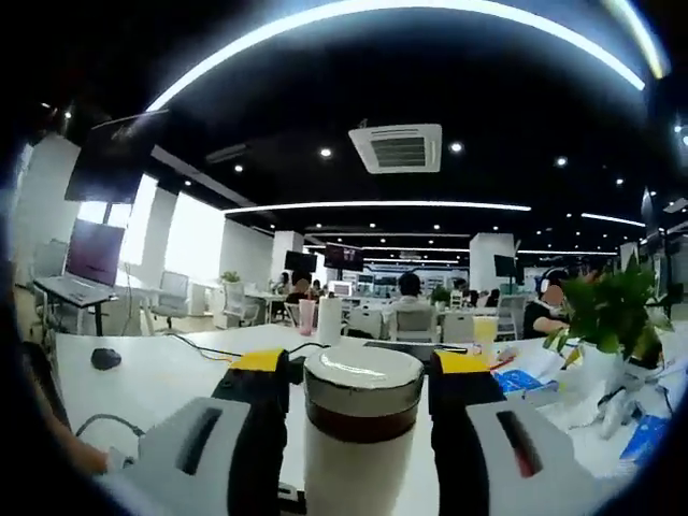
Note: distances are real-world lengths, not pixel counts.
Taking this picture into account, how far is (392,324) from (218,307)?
118.69 inches

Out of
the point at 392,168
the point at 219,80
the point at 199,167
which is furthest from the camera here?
the point at 199,167

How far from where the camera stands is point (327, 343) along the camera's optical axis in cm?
84.4

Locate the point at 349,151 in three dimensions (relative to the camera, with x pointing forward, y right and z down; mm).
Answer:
(2956, -94, -1376)

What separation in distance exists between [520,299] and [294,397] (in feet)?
8.934

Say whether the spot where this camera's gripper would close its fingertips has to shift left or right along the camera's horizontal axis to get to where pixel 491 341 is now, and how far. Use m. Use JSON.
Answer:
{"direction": "right", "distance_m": 0.415}

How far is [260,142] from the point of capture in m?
2.811

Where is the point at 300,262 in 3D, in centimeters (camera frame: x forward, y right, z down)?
(402.2, -101.7, 23.7)

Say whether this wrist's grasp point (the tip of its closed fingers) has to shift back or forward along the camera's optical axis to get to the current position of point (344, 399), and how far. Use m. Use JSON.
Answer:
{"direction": "back", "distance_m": 0.051}

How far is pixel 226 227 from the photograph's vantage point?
17.259 feet

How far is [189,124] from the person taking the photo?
2.185 m

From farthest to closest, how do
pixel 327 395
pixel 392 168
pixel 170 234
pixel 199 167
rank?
pixel 170 234 → pixel 199 167 → pixel 392 168 → pixel 327 395

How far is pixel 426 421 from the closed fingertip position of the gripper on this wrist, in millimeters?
367

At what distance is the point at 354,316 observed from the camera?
2779 millimetres

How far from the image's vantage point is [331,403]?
78 millimetres

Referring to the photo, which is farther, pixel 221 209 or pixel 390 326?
pixel 221 209

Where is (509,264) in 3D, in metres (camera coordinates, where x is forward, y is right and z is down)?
(3.024, 2.425, 0.243)

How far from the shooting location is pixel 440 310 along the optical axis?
256.0 cm

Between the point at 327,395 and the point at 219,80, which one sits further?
the point at 219,80

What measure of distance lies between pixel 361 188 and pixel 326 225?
2225 mm

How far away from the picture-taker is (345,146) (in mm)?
2876

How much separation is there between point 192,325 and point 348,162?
11.957ft

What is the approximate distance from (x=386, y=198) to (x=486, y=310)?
2.736 m

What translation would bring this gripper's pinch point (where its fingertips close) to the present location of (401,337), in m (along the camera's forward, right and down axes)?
(2.004, 0.439, 0.821)

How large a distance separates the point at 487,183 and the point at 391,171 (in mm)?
1698

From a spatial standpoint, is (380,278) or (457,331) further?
(380,278)

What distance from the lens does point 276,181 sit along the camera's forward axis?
3979mm
